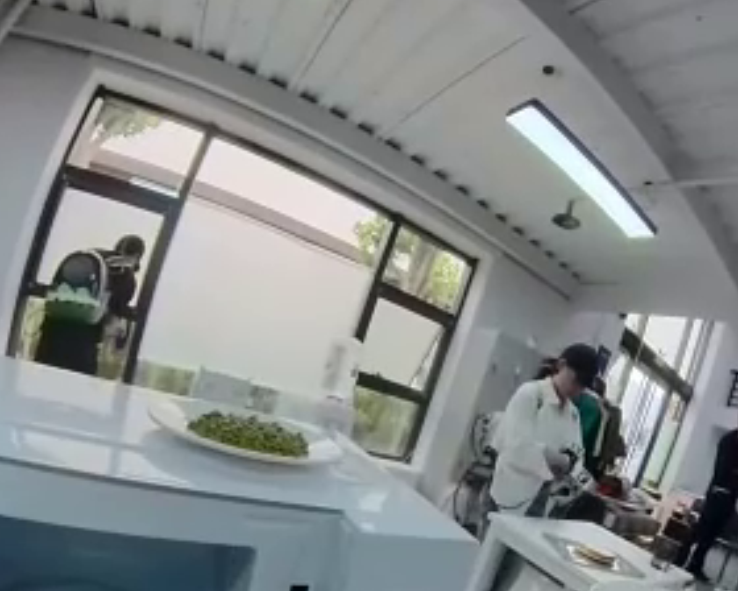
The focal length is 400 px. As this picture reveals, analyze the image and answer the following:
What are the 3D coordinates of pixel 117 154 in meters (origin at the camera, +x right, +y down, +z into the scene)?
(-1.896, -1.173, 3.042)

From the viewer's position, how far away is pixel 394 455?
3.877 metres

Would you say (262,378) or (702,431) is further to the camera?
(702,431)

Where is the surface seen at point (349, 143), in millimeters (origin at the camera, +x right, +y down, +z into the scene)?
(-168, -1194, 3318)

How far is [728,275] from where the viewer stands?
2334 millimetres

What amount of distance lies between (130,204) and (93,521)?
343.0 centimetres

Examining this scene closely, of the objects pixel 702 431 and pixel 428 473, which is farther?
pixel 702 431

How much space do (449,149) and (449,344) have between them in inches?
73.45

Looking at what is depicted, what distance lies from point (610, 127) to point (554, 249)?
1893mm

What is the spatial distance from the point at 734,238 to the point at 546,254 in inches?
76.20

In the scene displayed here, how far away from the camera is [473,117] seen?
2.700 m

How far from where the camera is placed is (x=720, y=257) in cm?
224.6

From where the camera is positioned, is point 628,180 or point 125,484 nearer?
point 125,484

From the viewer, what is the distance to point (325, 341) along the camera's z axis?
3.608 m

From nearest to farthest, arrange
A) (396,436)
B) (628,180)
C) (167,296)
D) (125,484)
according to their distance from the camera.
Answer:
1. (125,484)
2. (628,180)
3. (167,296)
4. (396,436)

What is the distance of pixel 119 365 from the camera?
2904mm

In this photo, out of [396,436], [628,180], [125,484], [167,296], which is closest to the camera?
[125,484]

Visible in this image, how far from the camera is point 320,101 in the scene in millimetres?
3166

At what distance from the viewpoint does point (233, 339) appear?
3296 millimetres

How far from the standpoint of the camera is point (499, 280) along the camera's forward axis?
3.982m

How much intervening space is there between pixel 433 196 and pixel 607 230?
1496mm

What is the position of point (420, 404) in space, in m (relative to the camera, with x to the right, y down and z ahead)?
(0.516, 1.103, 3.991)

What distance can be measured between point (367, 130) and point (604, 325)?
11.682 ft
